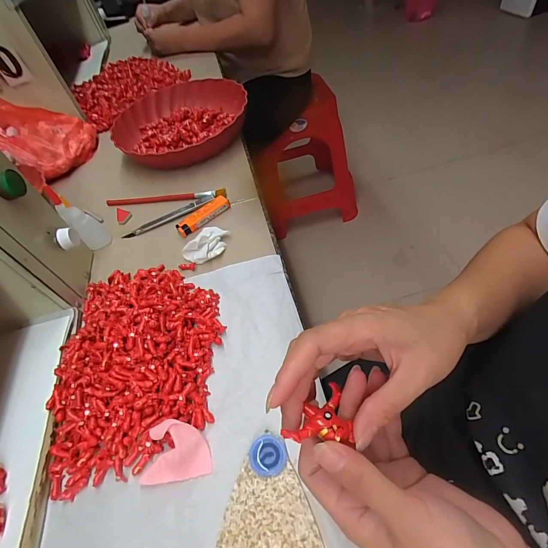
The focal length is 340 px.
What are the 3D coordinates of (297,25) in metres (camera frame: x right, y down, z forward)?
(0.064, -0.670, 0.910)

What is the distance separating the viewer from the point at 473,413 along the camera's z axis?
0.843 ft

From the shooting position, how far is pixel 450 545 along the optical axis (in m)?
0.15

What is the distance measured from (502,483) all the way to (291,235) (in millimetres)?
1247

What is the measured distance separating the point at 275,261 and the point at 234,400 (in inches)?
6.41

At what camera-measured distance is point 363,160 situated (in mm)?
1394

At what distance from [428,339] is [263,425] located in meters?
0.17

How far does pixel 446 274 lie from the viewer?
1.79 meters

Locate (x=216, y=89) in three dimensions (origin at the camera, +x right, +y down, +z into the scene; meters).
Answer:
(-0.111, -0.355, 0.649)

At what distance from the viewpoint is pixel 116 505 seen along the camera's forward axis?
27.6 cm

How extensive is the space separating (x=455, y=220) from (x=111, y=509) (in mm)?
1817

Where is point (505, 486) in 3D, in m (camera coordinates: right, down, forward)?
(0.155, 0.143, 0.227)

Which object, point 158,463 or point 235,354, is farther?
point 235,354

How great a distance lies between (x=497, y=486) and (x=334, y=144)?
3.929 ft

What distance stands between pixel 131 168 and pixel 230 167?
173 millimetres

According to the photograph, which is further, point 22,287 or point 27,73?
point 27,73

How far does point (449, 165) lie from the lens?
1531 millimetres

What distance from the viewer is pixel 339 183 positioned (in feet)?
4.51

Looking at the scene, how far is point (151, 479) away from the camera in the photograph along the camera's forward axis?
0.907ft

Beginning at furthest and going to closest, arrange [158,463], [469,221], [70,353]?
[469,221] → [70,353] → [158,463]

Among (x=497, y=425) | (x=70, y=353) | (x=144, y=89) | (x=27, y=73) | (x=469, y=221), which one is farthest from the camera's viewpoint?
(x=469, y=221)

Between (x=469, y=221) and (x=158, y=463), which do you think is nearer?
(x=158, y=463)

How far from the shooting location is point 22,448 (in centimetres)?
30.1
